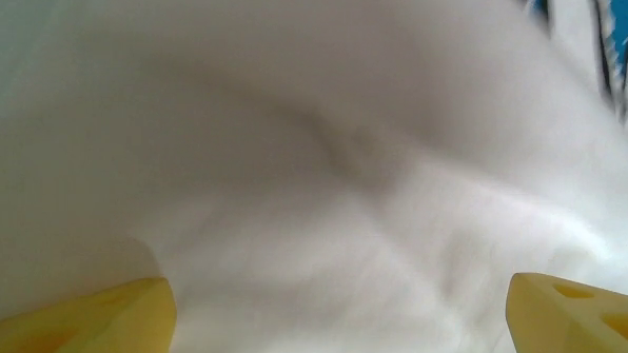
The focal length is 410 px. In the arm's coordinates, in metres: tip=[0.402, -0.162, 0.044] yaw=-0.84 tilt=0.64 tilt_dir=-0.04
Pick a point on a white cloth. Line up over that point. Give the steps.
White cloth: at (294, 111)
Where the gripper would land: (295, 262)
Gap right in the image ≈ 0.000 m
Gap up in the image ≈ 0.043 m
Image right, in the arm's axes = (cos(yaw), sin(yaw)) = (cos(-0.84), sin(-0.84)) = (0.667, -0.745)
Image up, in the arm's axes = (-sin(yaw), cos(yaw)) = (0.745, 0.667)
Move = gap right × image right + gap up × image up = 0.000 × (0.667, -0.745) + 0.043 × (0.745, 0.667) = (0.032, 0.029) m
New position = tip + move = (0.402, -0.162) + (0.032, 0.029) = (0.434, -0.133) m
Distance to move = √(0.032² + 0.029²) = 0.043 m
Lined up before moving (within 0.02 m)? 0.043 ≥ 0.02, so no
